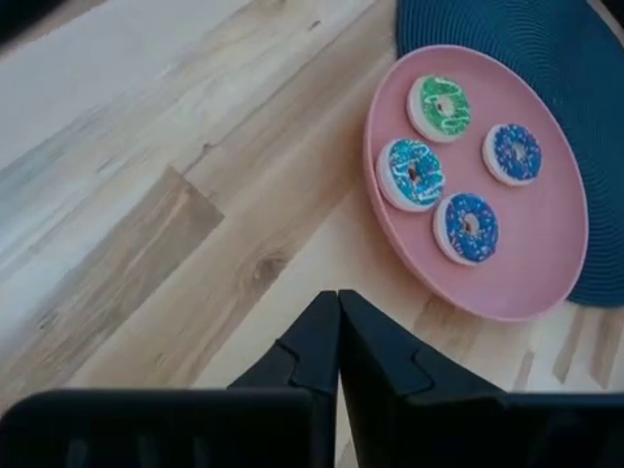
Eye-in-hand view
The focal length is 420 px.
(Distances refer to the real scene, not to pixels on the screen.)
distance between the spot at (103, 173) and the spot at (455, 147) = 0.24 m
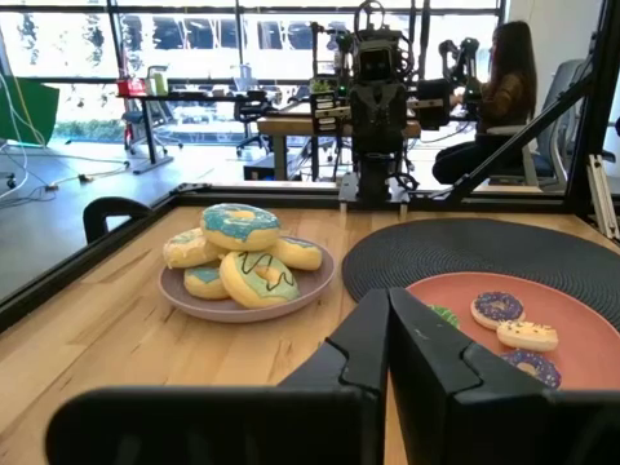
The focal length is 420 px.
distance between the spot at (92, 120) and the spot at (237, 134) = 1.51 m
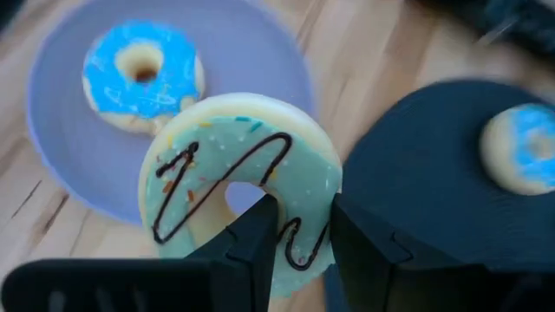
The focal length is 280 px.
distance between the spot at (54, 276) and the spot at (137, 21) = 0.24 m
